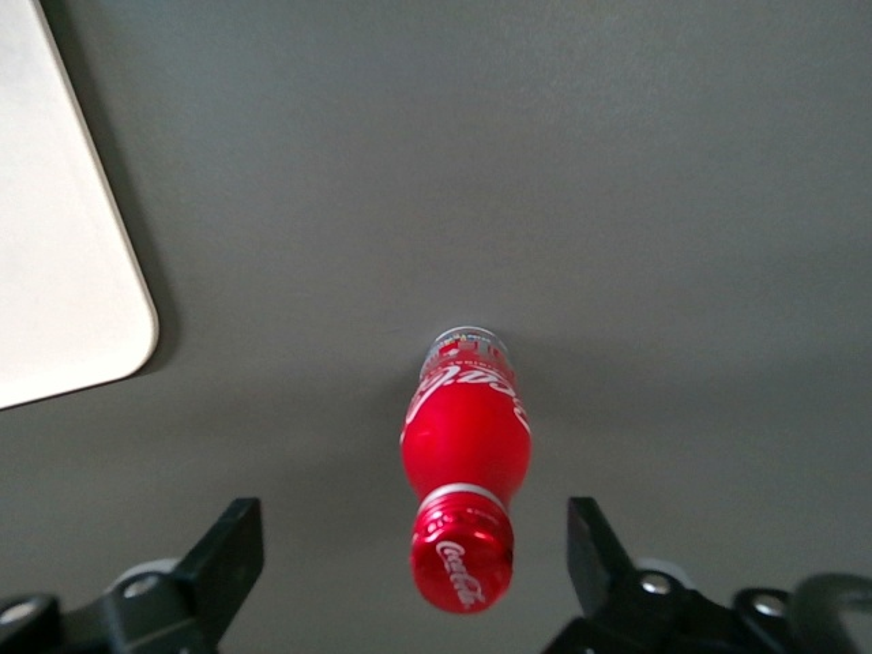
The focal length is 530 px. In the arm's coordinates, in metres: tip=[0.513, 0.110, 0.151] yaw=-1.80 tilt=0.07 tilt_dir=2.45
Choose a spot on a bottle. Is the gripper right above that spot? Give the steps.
Bottle: pixel (465, 442)
Where the gripper would land: (415, 472)
Gap right in the picture ≈ 0.017 m
Gap up in the picture ≈ 0.009 m
Picture right, in the arm's axes = (cos(yaw), sin(yaw)) = (cos(-1.80), sin(-1.80)) = (-0.227, -0.974)
Picture up, in the arm's axes = (-sin(yaw), cos(yaw)) = (0.974, -0.227)
Move = gap right × picture right + gap up × picture up = 0.017 × (-0.227, -0.974) + 0.009 × (0.974, -0.227) = (0.005, -0.019) m
Target = tip + move = (0.513, 0.110) + (0.005, -0.019) = (0.518, 0.091) m
Distance to move = √(0.005² + (-0.019)²) = 0.01965 m
Lined up (within 0.02 m)? 0.01965 < 0.02, so yes
